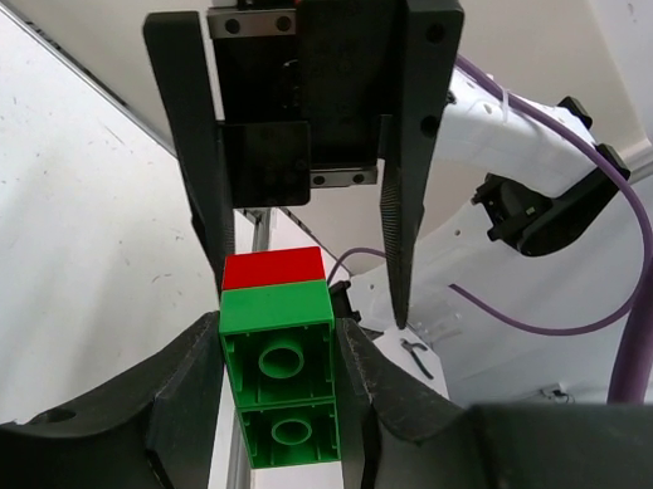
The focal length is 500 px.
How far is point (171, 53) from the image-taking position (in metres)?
0.18

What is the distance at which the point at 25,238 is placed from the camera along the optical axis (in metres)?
0.45

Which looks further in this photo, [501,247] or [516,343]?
[516,343]

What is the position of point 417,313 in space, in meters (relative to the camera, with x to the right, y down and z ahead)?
(0.213, 0.165, 1.178)

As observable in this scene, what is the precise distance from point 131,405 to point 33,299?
16.28 inches

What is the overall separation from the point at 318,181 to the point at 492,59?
1.975ft

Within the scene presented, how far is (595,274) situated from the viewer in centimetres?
112.6

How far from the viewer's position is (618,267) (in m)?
1.11

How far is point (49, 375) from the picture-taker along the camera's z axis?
0.40 m

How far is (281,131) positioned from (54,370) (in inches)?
12.72

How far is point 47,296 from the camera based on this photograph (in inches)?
17.09

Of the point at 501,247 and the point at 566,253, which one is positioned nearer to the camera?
the point at 501,247

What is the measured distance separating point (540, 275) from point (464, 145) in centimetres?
85.2

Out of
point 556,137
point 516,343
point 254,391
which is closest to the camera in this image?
point 254,391

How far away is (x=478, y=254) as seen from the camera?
0.52m

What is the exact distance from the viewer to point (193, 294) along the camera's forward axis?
600 mm

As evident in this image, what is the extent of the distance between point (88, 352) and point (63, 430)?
0.43 m

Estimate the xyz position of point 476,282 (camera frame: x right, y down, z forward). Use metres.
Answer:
(0.334, 0.086, 1.126)

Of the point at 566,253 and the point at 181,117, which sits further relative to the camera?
the point at 566,253

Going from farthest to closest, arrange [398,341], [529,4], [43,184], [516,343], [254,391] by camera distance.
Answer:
[516,343]
[398,341]
[529,4]
[43,184]
[254,391]

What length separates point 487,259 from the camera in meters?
0.52

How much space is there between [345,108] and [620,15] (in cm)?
68.8

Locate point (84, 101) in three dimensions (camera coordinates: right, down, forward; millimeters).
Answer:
(-308, -183, 619)
